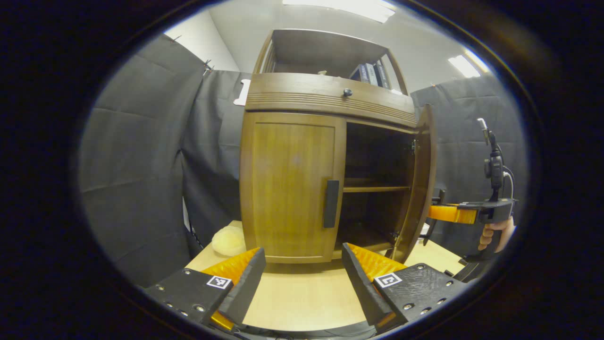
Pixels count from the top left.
- How far back from the lens is the spot at pixel (324, 206)?
A: 18 cm B: 27 cm C: 12 cm D: 41 cm
- D
- distance from camera to the spot at pixel (188, 135)?
A: 78 cm B: 41 cm
- A
- Answer this for the image: the spot at pixel (374, 79) closer to the camera than the spot at pixel (189, 116)?
A: No B: Yes
- B
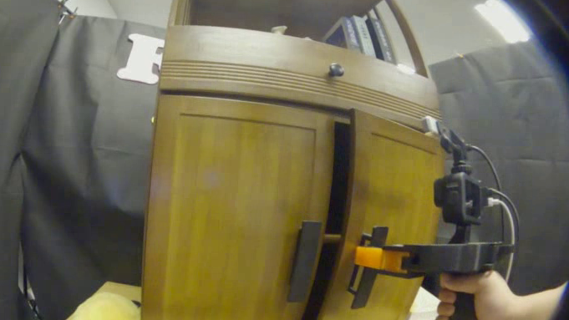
- How far back from the lens is the spot at pixel (175, 234)?
A: 37 cm B: 18 cm
- A
- distance from camera to the shoe cabinet at pixel (235, 226)?
A: 15 cm B: 25 cm C: 40 cm D: 10 cm
- C
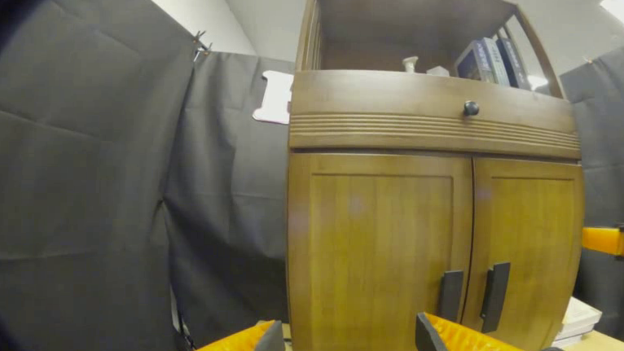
- How far back from the lens is the cabinet at pixel (433, 129)?
A: 90 cm B: 431 cm C: 197 cm D: 41 cm
- D
- distance from camera to the spot at pixel (423, 254)?
A: 13 cm B: 39 cm C: 66 cm D: 23 cm
- B
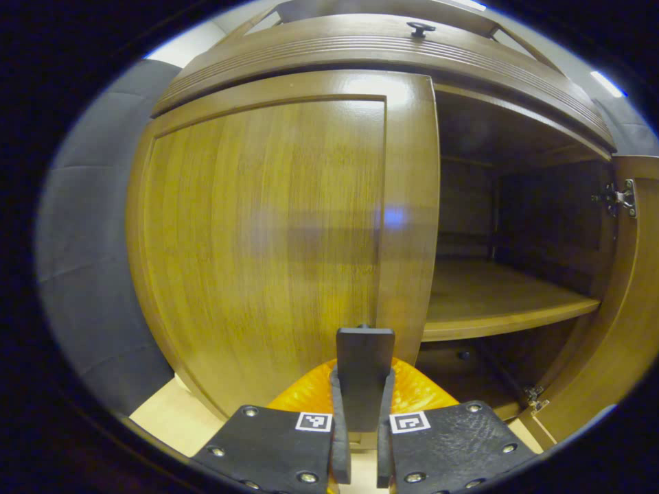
- How far back from the lens is the spot at pixel (362, 289)?
A: 6 cm B: 13 cm
- B
- distance from camera to the spot at pixel (518, 302)?
A: 164 cm B: 36 cm C: 77 cm D: 17 cm
- D
